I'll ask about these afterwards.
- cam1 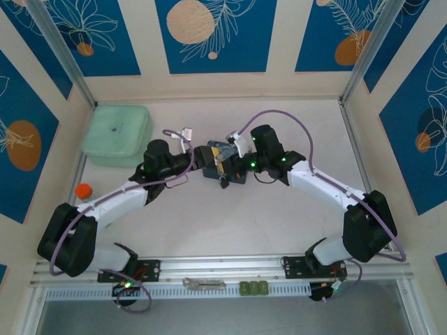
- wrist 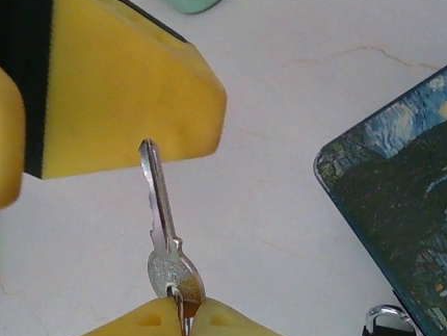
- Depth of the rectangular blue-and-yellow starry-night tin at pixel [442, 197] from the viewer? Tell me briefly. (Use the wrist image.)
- I'd say 189 mm.
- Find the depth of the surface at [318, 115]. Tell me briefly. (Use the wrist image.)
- The depth is 318 mm.
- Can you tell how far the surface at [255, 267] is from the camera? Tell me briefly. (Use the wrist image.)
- I'd say 289 mm.
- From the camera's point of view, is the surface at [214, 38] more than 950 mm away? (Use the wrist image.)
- No
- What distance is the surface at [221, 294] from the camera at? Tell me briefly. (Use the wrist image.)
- Roughly 292 mm from the viewpoint.
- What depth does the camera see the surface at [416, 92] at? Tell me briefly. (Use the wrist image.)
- Roughly 213 mm from the viewpoint.
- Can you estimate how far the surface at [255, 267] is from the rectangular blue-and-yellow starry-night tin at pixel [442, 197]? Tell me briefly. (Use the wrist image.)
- Roughly 137 mm in a straight line.
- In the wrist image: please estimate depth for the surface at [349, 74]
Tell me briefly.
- It's 321 mm away.
